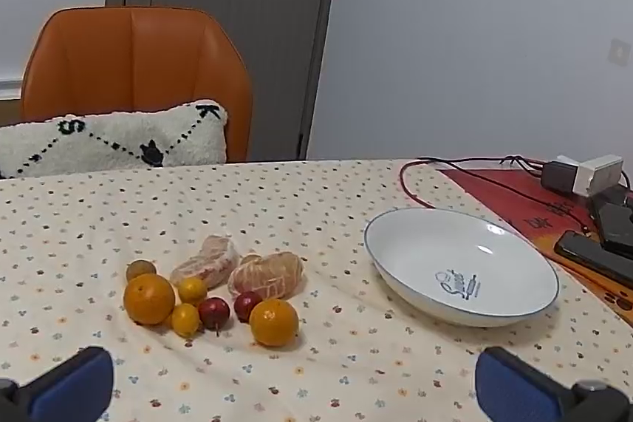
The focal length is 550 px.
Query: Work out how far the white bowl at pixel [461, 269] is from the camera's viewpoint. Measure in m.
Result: The camera is separated from the white bowl at pixel [461, 269] by 0.577 meters.
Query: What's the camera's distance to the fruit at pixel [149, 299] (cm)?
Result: In this image, the depth of the fruit at pixel [149, 299] is roughly 42.0 centimeters.
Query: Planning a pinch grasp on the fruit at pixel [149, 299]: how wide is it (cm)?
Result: Edge to edge, the fruit at pixel [149, 299] spans 4.1 centimeters.
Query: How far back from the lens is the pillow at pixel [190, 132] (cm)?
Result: Seen from the camera, the pillow at pixel [190, 132] lies at a depth of 104.5 centimeters.
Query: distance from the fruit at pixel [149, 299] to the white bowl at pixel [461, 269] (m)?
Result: The Euclidean distance from the fruit at pixel [149, 299] to the white bowl at pixel [461, 269] measures 0.334 meters.
